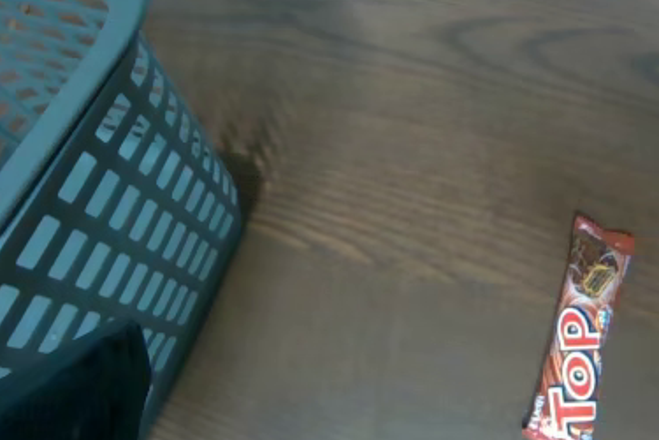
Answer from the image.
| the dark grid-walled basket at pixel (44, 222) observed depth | 278 millimetres |
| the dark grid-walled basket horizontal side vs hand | left |
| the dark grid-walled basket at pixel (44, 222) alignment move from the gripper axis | left 181 millimetres, down 82 millimetres |
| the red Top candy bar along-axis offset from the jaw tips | 217 millimetres |
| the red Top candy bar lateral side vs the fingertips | right |
